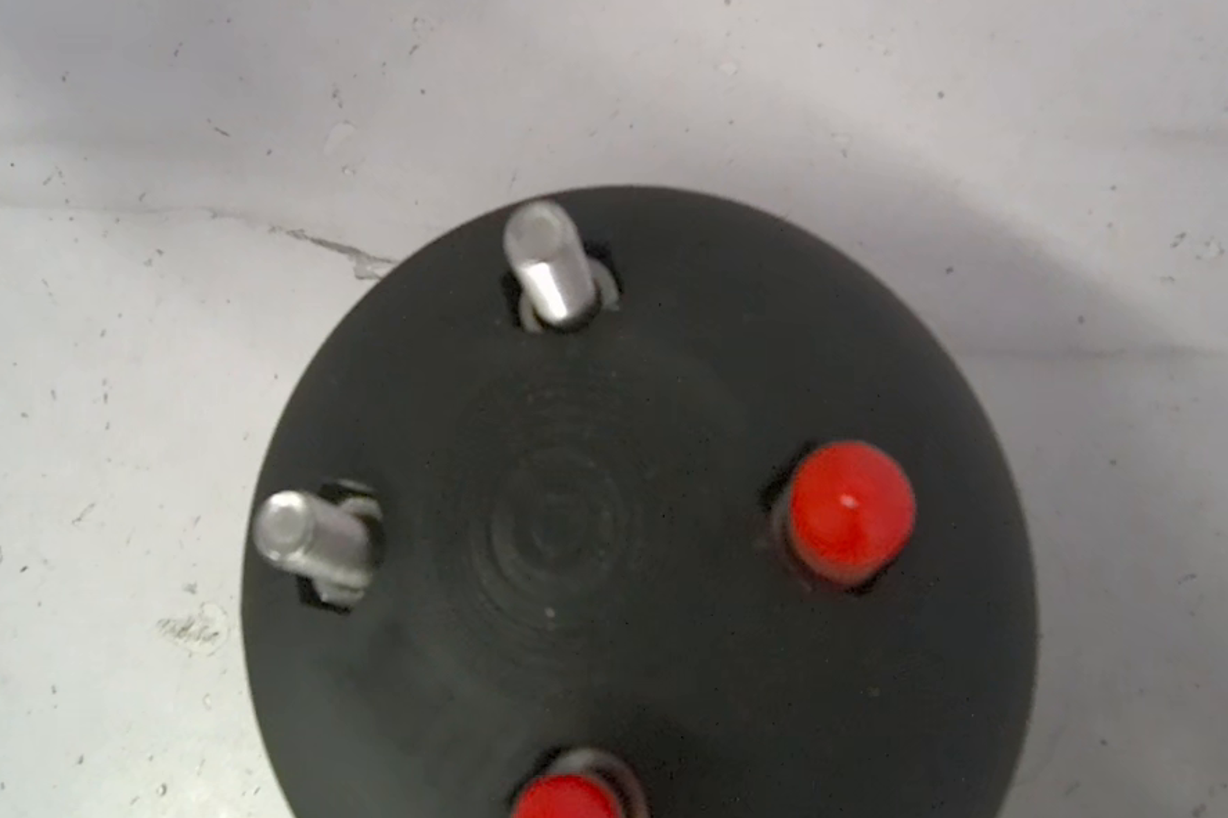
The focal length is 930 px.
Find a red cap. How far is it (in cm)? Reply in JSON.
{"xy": [846, 498], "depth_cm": 8.5}
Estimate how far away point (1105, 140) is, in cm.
21.3
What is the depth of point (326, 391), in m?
0.125
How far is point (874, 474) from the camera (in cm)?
8.6
